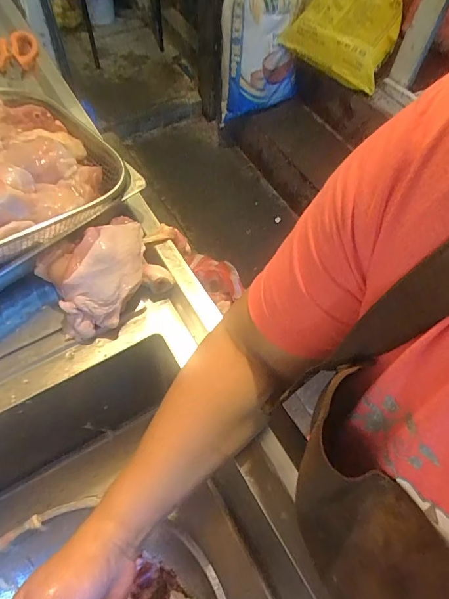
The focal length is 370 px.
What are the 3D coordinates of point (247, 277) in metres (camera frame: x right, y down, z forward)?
(0.091, -0.088, 1.504)

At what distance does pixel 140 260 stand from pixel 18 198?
0.143 metres

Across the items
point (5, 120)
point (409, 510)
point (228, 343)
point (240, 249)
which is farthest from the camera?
point (240, 249)

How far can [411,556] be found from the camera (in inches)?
8.11

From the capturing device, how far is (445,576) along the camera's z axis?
19.1cm

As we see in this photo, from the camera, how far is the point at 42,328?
1.369 ft

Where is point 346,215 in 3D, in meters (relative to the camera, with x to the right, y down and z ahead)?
(0.070, -0.048, 0.214)

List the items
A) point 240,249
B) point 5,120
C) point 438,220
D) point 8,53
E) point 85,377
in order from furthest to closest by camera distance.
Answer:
point 240,249 → point 8,53 → point 5,120 → point 85,377 → point 438,220

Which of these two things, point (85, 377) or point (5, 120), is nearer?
point (85, 377)

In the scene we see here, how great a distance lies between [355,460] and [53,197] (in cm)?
41.7

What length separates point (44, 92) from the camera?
62.7cm

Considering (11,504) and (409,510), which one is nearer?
(409,510)

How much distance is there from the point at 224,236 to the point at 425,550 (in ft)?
5.034

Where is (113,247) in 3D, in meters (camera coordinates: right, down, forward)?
(-0.120, -0.056, 0.403)

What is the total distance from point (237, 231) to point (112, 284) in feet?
4.412

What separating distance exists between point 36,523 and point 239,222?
4.742 feet

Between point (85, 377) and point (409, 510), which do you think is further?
point (85, 377)

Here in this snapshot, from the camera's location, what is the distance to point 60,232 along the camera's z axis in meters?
0.422

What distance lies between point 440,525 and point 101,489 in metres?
0.465

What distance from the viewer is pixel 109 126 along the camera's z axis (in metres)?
1.841

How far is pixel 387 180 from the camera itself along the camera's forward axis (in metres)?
0.191

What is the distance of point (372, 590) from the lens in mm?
218

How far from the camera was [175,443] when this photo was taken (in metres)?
0.310
